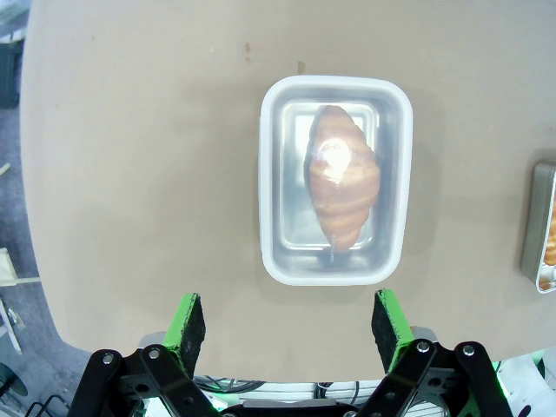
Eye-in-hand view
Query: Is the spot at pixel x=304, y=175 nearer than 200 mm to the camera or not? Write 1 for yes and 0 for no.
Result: 0
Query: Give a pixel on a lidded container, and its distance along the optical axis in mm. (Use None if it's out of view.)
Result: x=334, y=179, 282 mm
